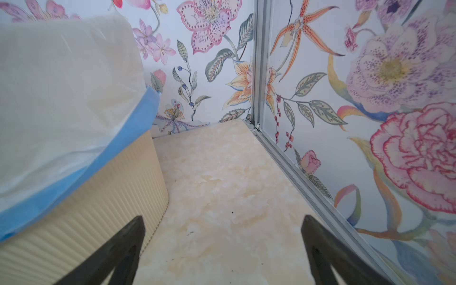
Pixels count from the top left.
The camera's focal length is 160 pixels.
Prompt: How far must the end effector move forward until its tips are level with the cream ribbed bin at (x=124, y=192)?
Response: approx. 10.1 cm

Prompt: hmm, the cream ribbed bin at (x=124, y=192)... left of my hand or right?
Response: left

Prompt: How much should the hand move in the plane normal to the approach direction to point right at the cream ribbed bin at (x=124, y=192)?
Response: 13.8 cm to the left and 7.5 cm down

